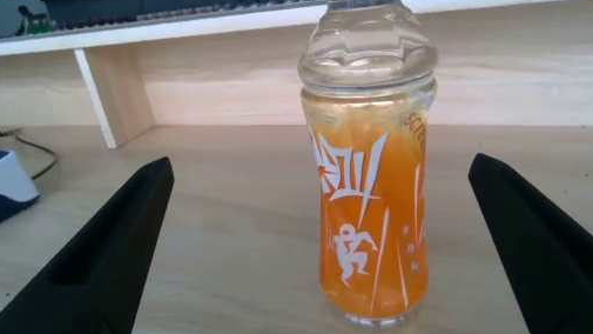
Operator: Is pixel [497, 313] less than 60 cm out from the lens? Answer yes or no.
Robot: Yes
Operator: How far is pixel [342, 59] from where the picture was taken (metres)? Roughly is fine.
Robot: The camera is 0.17 m from pixel [342, 59].
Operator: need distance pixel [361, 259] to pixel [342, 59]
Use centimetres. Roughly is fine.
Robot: My estimate is 11 cm.
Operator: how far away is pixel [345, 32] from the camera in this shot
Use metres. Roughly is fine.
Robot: About 0.17 m.
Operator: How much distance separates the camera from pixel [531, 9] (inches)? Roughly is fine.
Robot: 17 in.
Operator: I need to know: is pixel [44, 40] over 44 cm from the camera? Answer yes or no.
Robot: Yes
